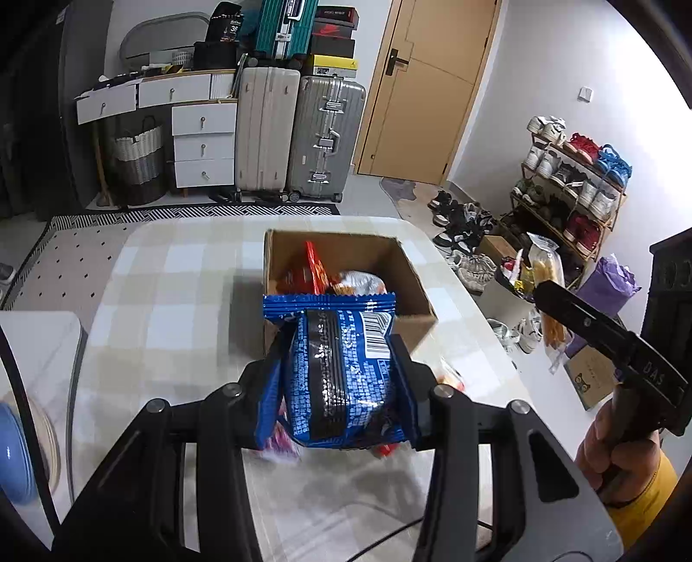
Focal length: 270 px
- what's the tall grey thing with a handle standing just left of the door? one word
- Suitcase
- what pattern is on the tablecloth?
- pale checks
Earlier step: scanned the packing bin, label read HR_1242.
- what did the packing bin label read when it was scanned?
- The packing bin label read HR_1242.
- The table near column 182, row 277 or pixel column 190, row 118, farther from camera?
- It's pixel column 190, row 118.
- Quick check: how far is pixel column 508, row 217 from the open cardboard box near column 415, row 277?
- Approximately 1641 mm.
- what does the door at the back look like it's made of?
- It looks like it's made of wood.
